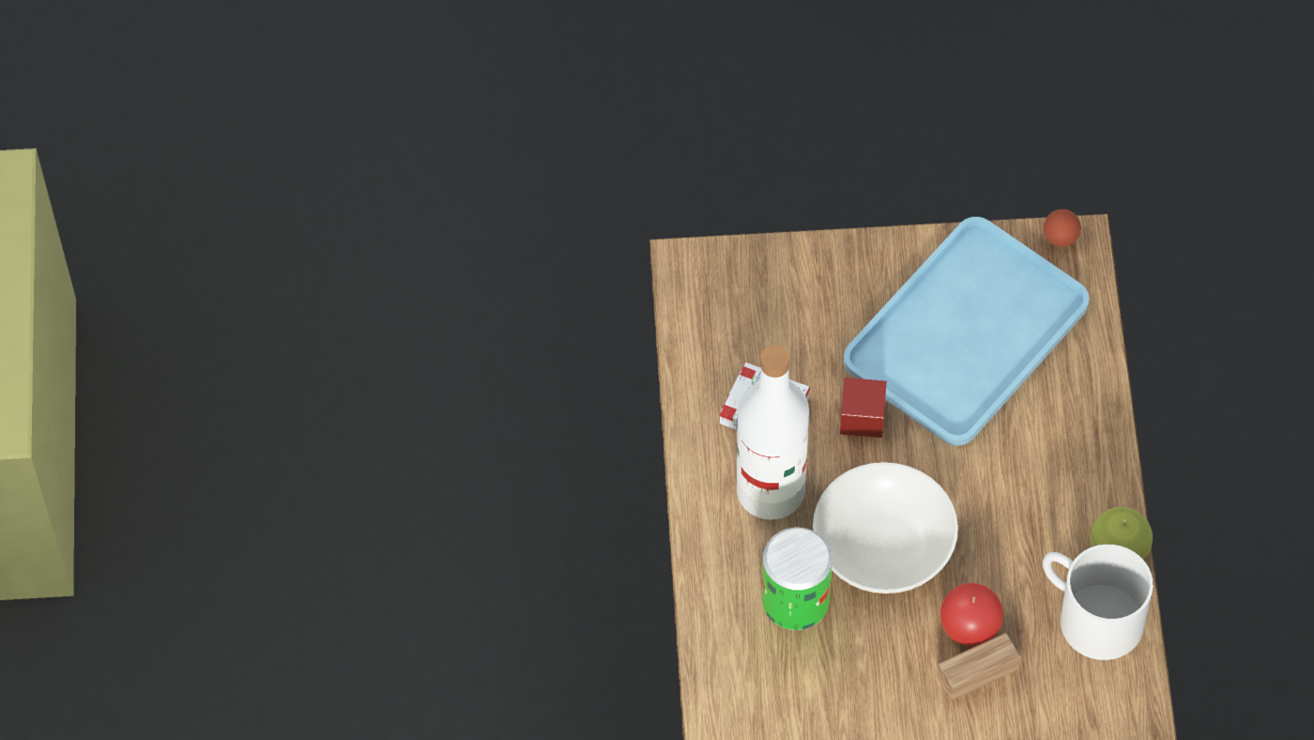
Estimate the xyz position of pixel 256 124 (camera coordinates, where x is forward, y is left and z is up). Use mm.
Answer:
(5938, 573, 351)

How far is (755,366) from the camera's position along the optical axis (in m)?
4.642

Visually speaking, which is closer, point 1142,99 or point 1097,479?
point 1097,479

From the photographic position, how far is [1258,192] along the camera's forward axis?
5.868m

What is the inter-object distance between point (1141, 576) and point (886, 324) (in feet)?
1.454

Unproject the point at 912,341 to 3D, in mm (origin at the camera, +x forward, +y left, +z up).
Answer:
(4683, -289, 32)

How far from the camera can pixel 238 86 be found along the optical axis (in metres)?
5.969

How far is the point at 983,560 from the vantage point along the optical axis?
4.554 m

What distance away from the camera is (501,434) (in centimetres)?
569.3

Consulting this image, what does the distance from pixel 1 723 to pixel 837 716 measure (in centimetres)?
148.0

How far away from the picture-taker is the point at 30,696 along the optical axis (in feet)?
18.078

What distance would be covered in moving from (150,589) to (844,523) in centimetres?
135.5

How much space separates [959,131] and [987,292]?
1.235 m

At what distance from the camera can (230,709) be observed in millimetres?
5498

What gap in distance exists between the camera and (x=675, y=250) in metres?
4.747

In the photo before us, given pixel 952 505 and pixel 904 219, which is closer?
pixel 952 505

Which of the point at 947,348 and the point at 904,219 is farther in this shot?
the point at 904,219
